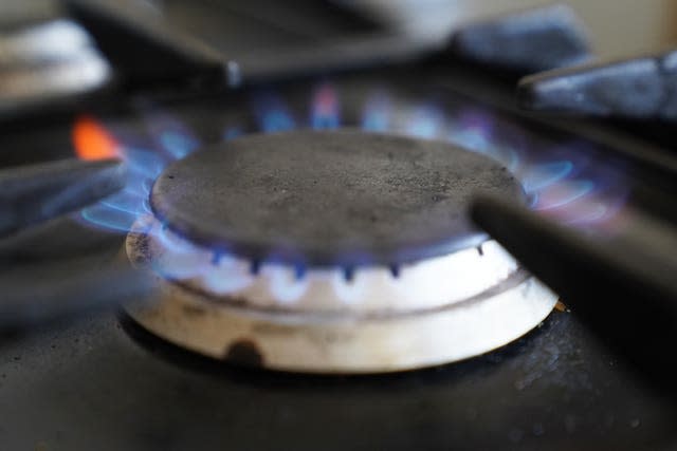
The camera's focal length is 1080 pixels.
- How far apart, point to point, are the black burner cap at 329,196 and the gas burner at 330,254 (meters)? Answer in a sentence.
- That's roughly 0.028 metres.
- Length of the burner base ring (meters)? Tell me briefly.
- Estimated 0.078 metres.
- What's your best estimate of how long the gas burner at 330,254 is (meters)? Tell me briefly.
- Roughly 0.084 metres.
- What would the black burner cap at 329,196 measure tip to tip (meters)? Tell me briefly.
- 0.079 metres, roughly.
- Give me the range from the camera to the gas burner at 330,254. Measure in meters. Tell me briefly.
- Looks like 0.206 metres.
